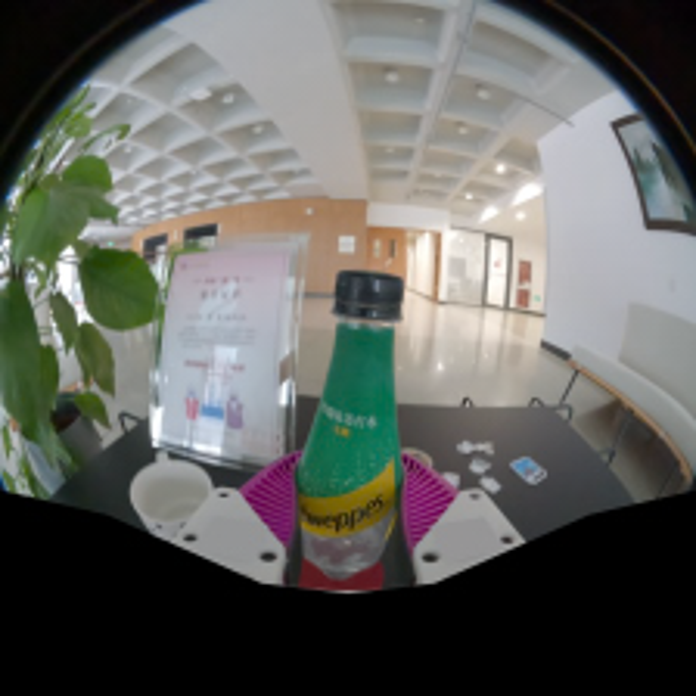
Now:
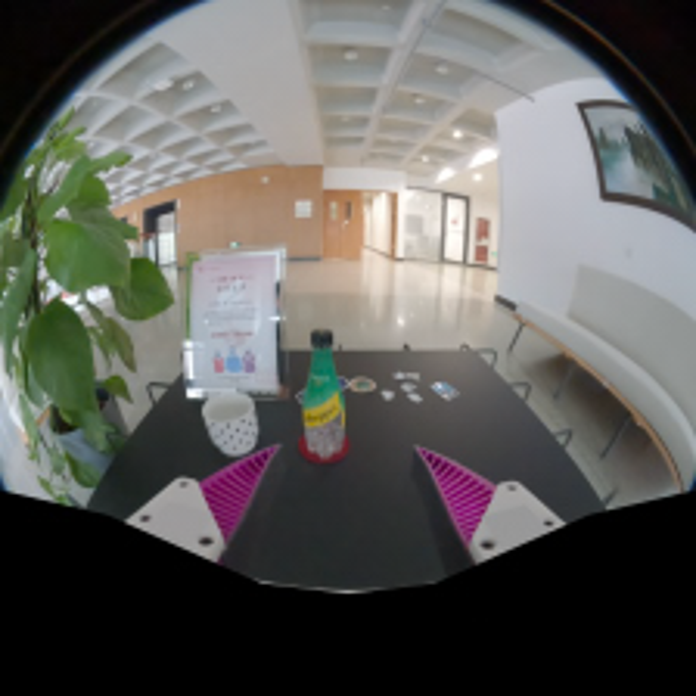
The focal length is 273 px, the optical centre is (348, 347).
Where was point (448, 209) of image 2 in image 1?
[491, 251]
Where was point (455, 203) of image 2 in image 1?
[498, 245]
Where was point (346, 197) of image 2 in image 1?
[390, 235]
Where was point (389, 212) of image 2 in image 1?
[433, 253]
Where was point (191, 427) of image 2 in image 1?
hidden
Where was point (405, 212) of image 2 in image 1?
[448, 254]
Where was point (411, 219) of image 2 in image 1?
[454, 261]
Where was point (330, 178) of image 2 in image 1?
[374, 215]
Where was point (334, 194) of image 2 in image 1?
[377, 231]
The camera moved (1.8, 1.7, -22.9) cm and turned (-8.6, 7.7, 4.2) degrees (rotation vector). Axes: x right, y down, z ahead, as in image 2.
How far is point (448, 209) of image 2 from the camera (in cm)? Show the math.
Match in image 1: (491, 251)
Lens distortion: too large to triangulate
Depth by eye: about 665.6 cm
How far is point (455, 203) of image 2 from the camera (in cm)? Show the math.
Match in image 1: (498, 245)
Lens distortion: too large to triangulate
Depth by eye: about 659.5 cm
